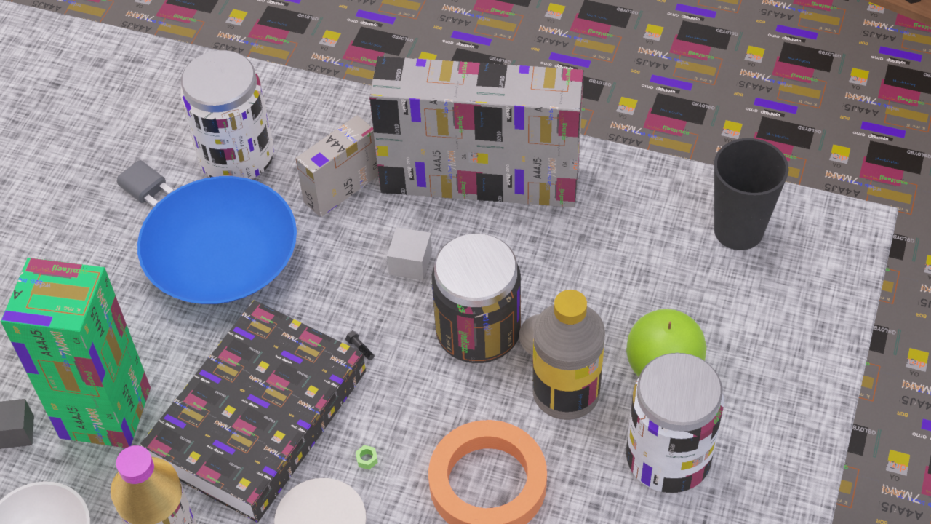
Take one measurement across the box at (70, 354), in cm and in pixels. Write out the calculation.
True span ≈ 10.0 cm
Edge pixels: (26, 372), (129, 332)
Span in pixels = √((129 - 26)² + (372 - 332)²) = 110 px
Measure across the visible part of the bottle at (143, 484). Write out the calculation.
True span ≈ 6.0 cm
Edge pixels: (111, 484), (181, 484)
Span in pixels = 181 - 111 = 70 px
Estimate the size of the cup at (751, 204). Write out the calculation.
True span ≈ 11.7 cm
Edge pixels: (751, 138), (751, 247)
Span in pixels = 247 - 138 = 109 px
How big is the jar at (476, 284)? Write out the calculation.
True span ≈ 13.2 cm
Edge pixels: (476, 233), (476, 362)
Span in pixels = 362 - 233 = 129 px
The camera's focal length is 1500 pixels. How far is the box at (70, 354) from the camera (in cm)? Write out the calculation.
Depth = focal length × true span / span in pixels = 1500 × 10.0 / 110 = 136.4 cm
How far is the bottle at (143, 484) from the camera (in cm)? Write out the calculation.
Depth = focal length × true span / span in pixels = 1500 × 6.0 / 70 = 128.6 cm
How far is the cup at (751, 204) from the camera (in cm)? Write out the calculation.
Depth = focal length × true span / span in pixels = 1500 × 11.7 / 109 = 161.0 cm
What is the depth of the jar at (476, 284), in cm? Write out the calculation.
Depth = focal length × true span / span in pixels = 1500 × 13.2 / 129 = 153.5 cm
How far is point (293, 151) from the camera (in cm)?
168.3
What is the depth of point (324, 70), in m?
2.627
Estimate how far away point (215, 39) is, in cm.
267.8
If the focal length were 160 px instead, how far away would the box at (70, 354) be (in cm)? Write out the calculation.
Depth = focal length × true span / span in pixels = 160 × 10.0 / 110 = 14.5 cm
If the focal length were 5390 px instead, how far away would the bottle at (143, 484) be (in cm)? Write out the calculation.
Depth = focal length × true span / span in pixels = 5390 × 6.0 / 70 = 462.0 cm
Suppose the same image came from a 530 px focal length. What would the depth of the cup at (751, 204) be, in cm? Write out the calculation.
Depth = focal length × true span / span in pixels = 530 × 11.7 / 109 = 56.9 cm
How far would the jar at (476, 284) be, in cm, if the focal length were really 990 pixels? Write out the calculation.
Depth = focal length × true span / span in pixels = 990 × 13.2 / 129 = 101.3 cm
